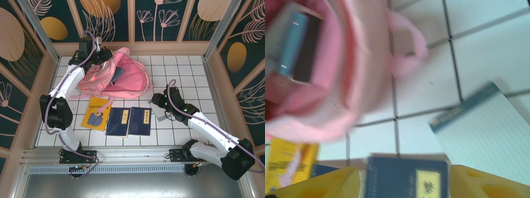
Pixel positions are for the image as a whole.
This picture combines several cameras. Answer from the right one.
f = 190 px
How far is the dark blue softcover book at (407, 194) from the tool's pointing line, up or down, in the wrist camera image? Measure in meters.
0.140 down
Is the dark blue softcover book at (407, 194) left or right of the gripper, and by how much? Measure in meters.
0.007 right
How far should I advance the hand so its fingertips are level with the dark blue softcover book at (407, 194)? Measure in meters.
0.100
